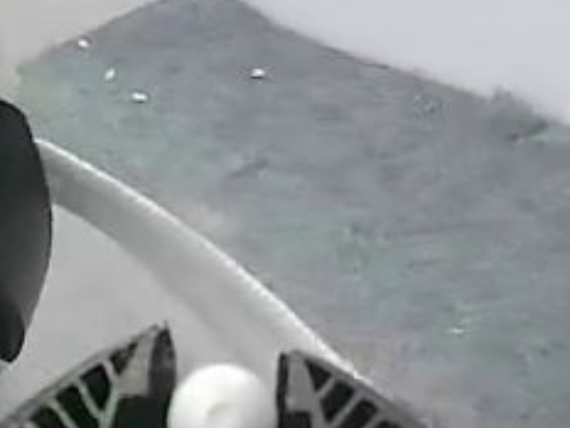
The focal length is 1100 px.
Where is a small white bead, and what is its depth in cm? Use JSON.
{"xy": [222, 419], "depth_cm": 11.9}
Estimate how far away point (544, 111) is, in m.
0.535
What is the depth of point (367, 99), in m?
0.561
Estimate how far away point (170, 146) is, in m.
0.543
